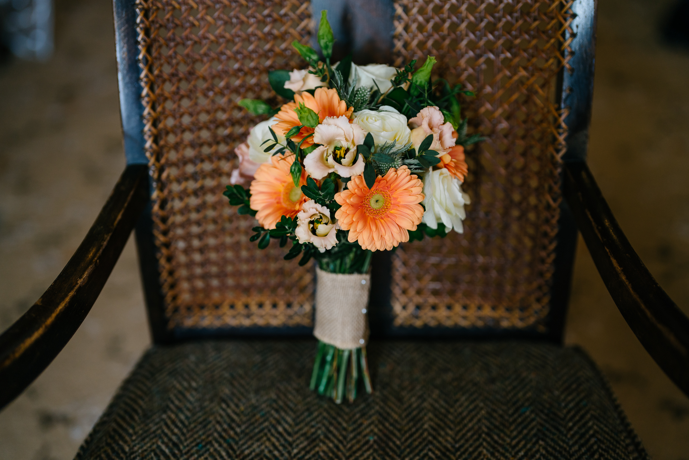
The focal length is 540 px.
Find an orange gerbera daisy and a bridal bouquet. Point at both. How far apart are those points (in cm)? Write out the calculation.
Orange gerbera daisy: at (381, 209), depth ≈ 49.5 cm
Bridal bouquet: at (351, 185), depth ≈ 47.8 cm
Gap in the image plane ≈ 3.4 cm
Depth gap = 49.5 - 47.8 = 1.7 cm
Total distance = √(gap in the image plane² + depth gap²) = √(3.4² + 1.7²) = 3.8 cm
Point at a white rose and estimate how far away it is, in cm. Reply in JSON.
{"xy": [444, 201], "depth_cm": 51.5}
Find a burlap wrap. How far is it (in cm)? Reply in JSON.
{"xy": [342, 309], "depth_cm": 60.2}
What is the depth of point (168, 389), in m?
0.608
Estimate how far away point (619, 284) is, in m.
0.515
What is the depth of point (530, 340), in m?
0.690
